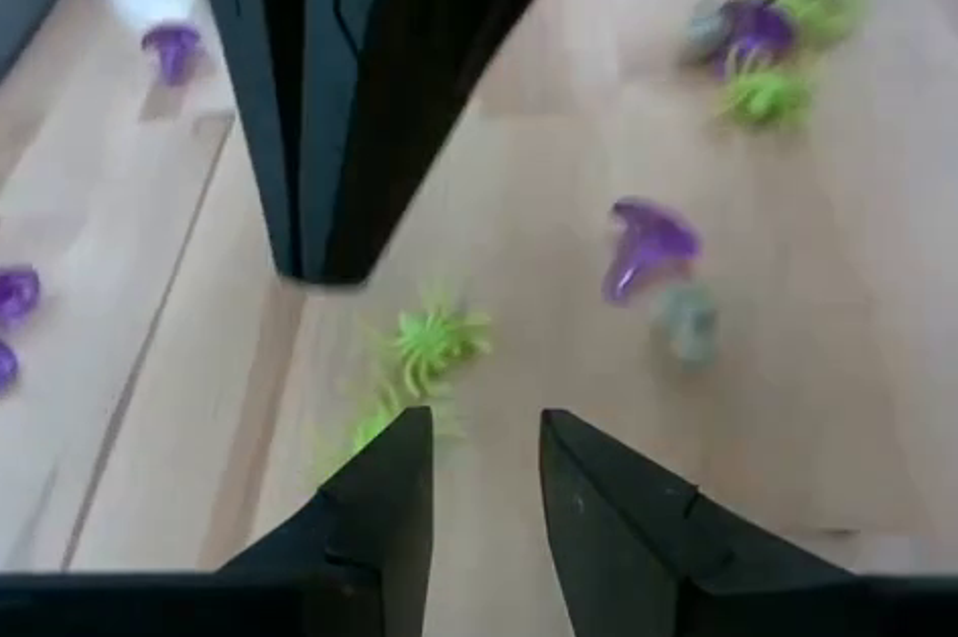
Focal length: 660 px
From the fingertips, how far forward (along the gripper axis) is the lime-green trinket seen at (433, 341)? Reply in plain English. Along where the gripper points, the separation between its tips and the lime-green trinket seen at (433, 341) is 5.3 cm.
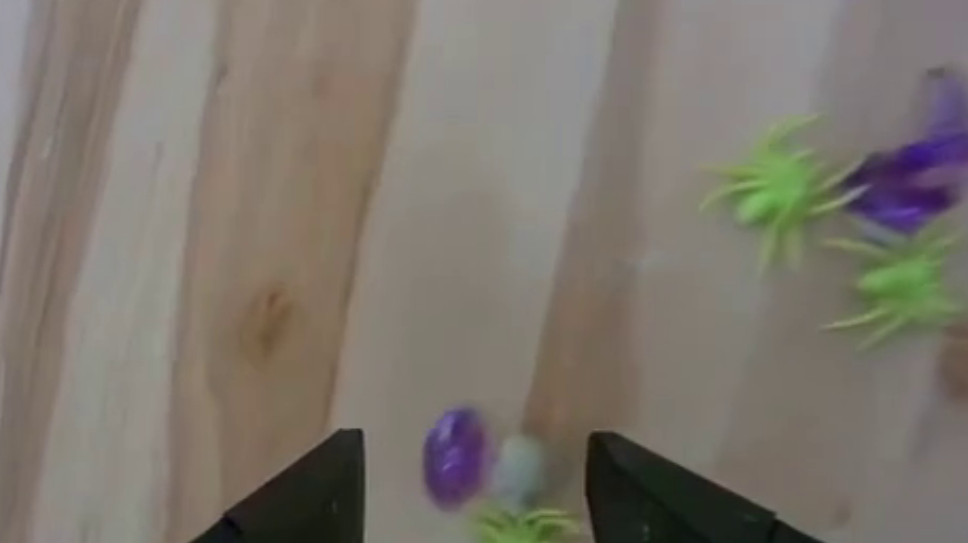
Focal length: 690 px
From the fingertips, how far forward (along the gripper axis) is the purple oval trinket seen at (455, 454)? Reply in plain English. Along where the gripper points, the separation between its tips and the purple oval trinket seen at (455, 454) is 4.9 cm.
